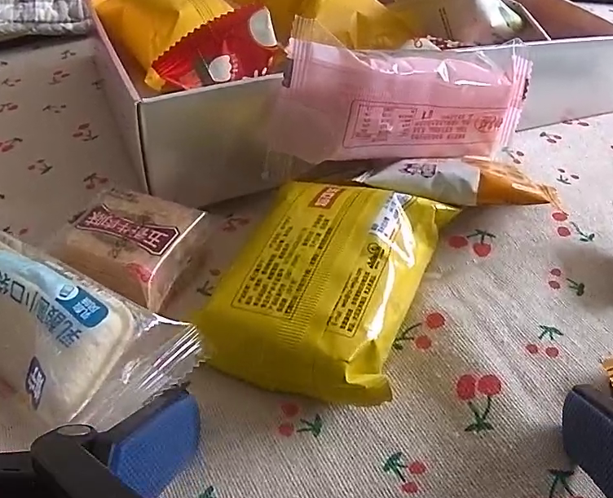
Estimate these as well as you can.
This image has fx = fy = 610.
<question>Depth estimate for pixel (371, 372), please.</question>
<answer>16 cm</answer>
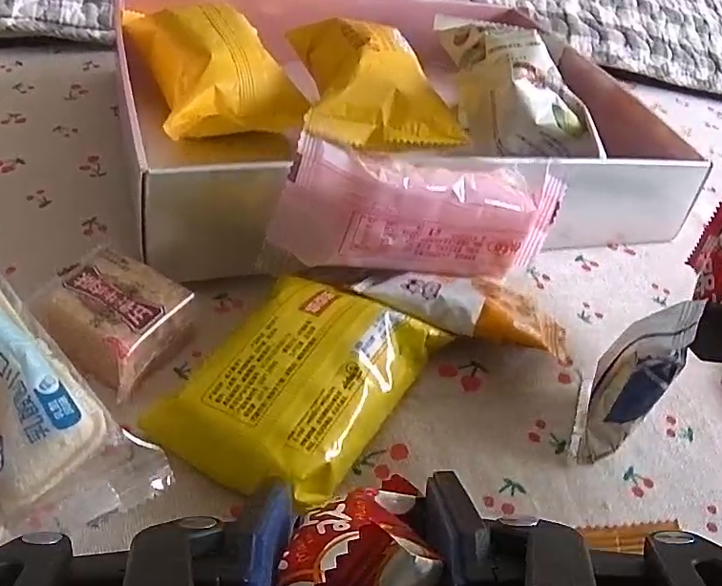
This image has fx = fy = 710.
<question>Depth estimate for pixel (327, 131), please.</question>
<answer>29 cm</answer>
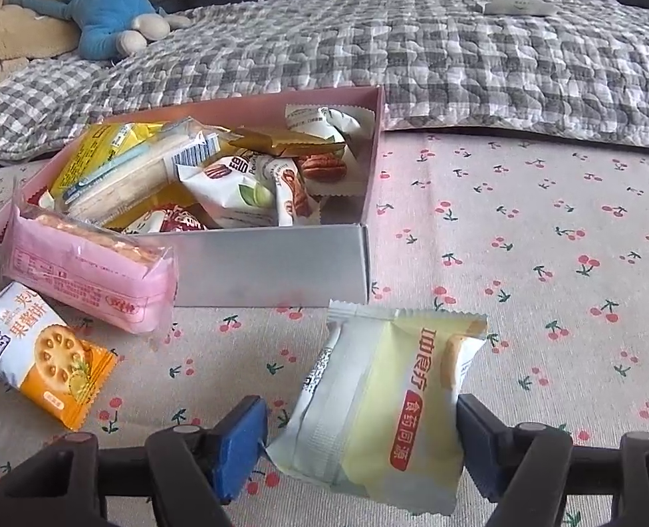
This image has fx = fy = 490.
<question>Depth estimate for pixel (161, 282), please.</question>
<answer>22 cm</answer>
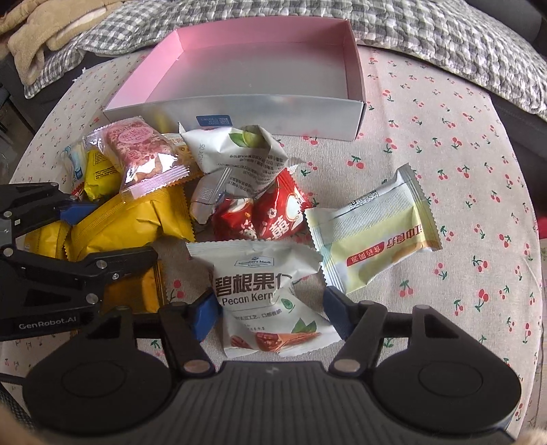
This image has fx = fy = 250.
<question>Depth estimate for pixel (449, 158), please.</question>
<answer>19 cm</answer>
